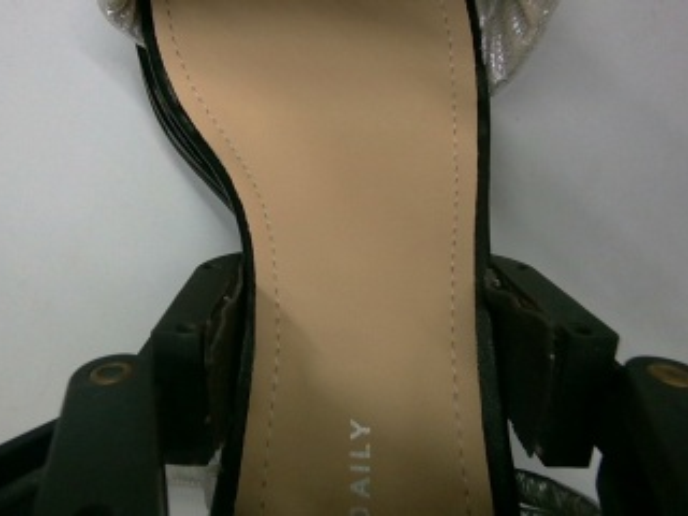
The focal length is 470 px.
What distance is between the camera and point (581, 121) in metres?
0.127

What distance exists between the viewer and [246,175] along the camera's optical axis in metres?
0.084

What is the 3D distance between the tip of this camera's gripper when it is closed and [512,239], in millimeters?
45

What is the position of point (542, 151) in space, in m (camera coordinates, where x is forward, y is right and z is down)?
(0.126, 0.052, -0.028)

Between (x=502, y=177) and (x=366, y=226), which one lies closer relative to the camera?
(x=366, y=226)

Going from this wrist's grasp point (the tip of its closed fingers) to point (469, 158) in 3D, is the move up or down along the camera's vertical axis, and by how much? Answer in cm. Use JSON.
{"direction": "up", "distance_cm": 2.5}

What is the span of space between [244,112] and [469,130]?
0.043 m

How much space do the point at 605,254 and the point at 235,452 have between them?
0.105m

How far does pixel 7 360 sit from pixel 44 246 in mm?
31

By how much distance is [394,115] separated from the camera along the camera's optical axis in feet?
0.295

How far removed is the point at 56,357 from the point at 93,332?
12mm

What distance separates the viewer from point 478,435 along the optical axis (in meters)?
0.074

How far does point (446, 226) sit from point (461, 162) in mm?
13

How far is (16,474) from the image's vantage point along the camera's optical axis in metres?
0.057

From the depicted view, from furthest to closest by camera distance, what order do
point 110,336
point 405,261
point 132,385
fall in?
1. point 110,336
2. point 405,261
3. point 132,385

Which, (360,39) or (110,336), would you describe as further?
(110,336)

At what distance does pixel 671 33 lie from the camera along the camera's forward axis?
130mm

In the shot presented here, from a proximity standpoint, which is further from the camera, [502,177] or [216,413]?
[502,177]

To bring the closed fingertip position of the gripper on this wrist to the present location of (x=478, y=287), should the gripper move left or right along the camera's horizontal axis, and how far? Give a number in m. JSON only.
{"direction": "right", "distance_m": 0.021}

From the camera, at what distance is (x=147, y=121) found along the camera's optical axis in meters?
0.123

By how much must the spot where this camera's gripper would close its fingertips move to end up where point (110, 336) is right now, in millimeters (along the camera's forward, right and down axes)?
(6, -63, 14)

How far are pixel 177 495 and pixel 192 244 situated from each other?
0.195 ft

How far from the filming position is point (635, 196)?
0.126 meters

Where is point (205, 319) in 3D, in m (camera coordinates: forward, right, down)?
(0.069, -0.021, 0.009)

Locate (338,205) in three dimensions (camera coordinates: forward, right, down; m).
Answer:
(0.085, -0.001, -0.010)

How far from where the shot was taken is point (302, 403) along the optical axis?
0.073 m

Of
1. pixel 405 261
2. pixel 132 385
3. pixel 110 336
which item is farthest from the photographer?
pixel 110 336
